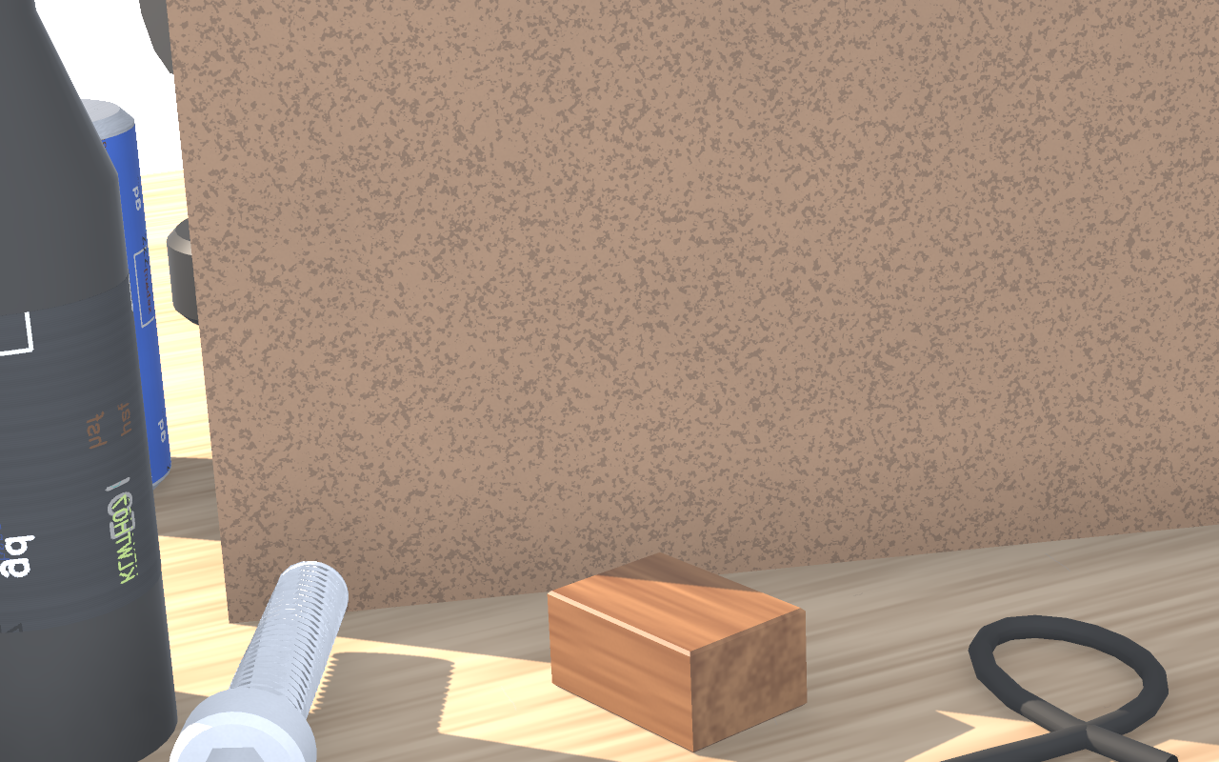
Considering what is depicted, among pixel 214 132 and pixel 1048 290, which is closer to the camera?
pixel 214 132

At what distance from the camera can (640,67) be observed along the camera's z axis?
590 millimetres

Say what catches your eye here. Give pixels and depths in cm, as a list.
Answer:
- bolt (272,677): 52.4 cm

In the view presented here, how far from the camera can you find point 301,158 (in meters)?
0.583

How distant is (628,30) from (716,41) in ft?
0.078

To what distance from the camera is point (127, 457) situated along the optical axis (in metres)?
0.524

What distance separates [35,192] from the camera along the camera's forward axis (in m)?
0.493

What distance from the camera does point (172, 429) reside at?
0.784 metres

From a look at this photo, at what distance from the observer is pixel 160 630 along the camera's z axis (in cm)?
54.5

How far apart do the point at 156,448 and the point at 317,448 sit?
5.01 inches

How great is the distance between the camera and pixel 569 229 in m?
0.600

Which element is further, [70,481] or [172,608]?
[172,608]

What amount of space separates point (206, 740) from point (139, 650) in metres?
0.051

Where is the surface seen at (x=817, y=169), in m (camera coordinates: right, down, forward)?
(0.056, -0.057, 0.606)

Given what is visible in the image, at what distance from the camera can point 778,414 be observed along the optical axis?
0.625 meters

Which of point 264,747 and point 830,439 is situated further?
point 830,439

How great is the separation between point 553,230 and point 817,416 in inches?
3.64

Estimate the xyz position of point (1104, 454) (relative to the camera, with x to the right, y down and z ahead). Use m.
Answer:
(0.142, 0.021, 0.644)
